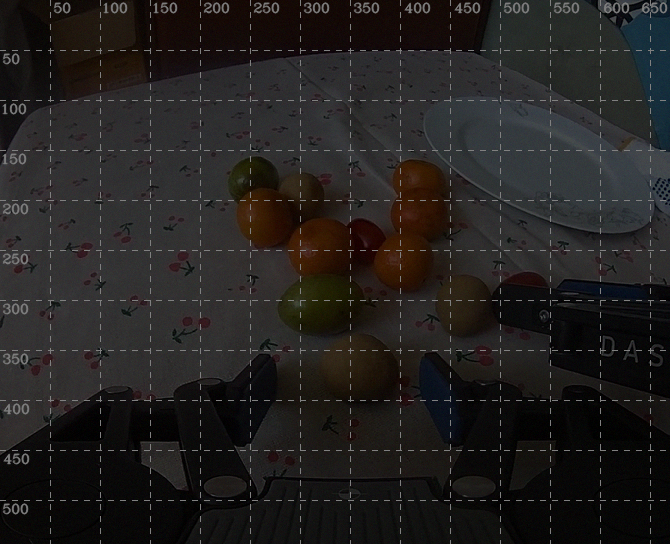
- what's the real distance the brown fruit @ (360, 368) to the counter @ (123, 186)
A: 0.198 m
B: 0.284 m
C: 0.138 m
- A
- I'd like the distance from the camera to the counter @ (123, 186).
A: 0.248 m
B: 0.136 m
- A
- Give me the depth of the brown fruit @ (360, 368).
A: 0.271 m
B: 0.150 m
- B
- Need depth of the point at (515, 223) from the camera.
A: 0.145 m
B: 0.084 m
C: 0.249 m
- C
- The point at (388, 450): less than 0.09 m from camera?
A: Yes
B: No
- B
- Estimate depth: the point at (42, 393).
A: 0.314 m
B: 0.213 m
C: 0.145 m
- C
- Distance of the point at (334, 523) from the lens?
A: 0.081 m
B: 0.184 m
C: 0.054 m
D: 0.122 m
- C
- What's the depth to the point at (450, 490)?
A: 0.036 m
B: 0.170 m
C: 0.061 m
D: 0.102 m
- C
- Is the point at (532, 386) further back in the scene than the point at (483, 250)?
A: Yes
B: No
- B
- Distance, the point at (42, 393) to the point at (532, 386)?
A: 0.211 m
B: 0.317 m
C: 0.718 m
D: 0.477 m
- A
